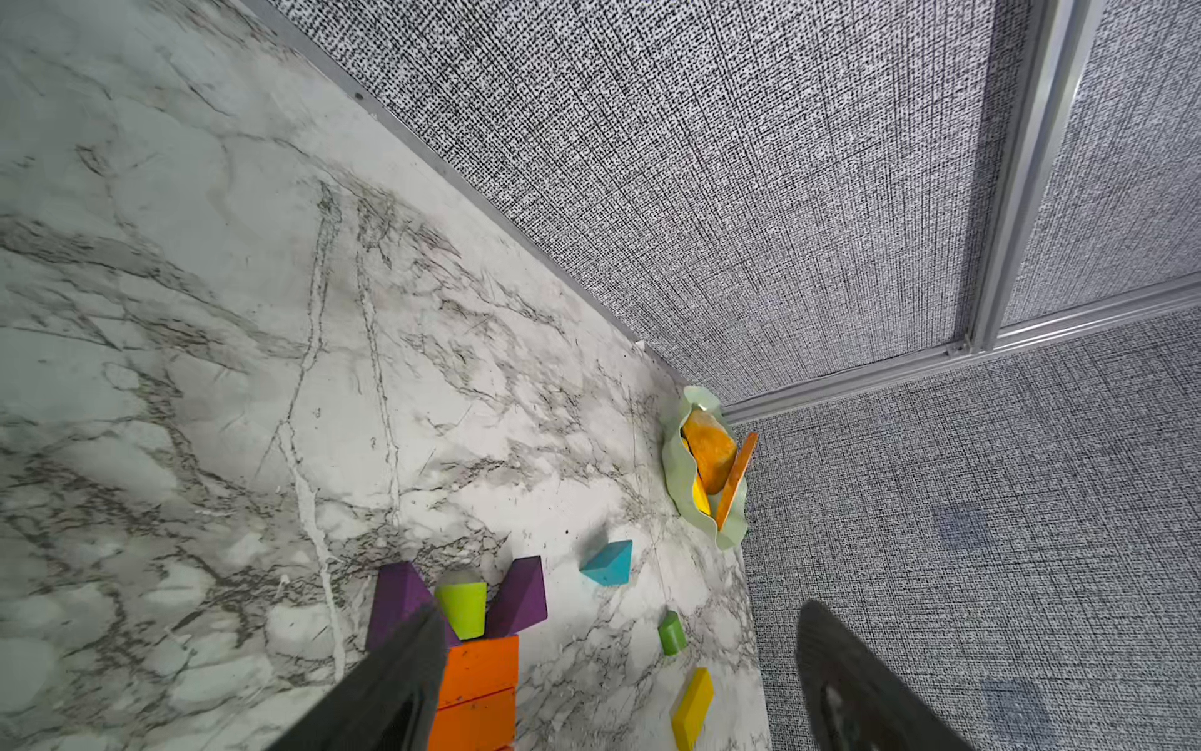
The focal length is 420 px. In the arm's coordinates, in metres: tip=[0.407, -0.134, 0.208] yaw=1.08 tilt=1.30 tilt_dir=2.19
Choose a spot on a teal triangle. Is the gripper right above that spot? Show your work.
Teal triangle: at (607, 569)
Where the gripper would land: (240, 647)
Offset right in the picture ≈ 0.249 m
Offset up in the picture ≈ 0.064 m
Picture right, in the arm's axes = (cos(yaw), sin(yaw)) = (cos(1.08), sin(1.08)) = (0.471, 0.882)
Picture up, in the arm's axes = (-sin(yaw), cos(yaw)) = (-0.882, 0.471)
Move = offset right × picture right + offset up × picture up = 0.249 × (0.471, 0.882) + 0.064 × (-0.882, 0.471) = (0.061, 0.250) m
New position = tip + move = (0.407, -0.134) + (0.061, 0.250) = (0.468, 0.116) m
Length of the move = √(0.061² + 0.250²) = 0.257 m
Lined up (within 0.02 m)? 0.257 ≥ 0.02, so no
